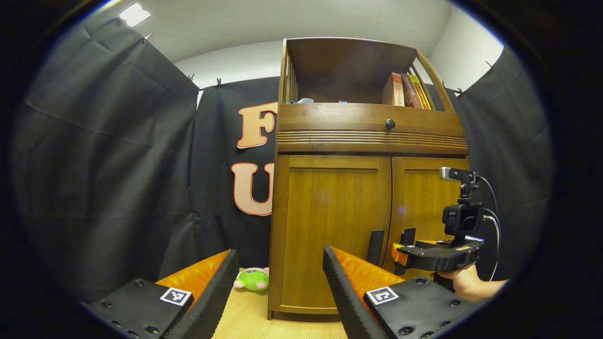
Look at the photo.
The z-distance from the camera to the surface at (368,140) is 41.2 cm.
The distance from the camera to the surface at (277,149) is 42.9 cm.
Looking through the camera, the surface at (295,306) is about 37.3 cm away.
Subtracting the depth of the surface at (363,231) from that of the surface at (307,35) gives 116.0 cm.
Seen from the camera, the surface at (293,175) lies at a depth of 41.3 cm.
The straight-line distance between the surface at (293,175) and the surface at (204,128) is 85.7 cm.
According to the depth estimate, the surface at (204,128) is 97.3 cm from the camera.
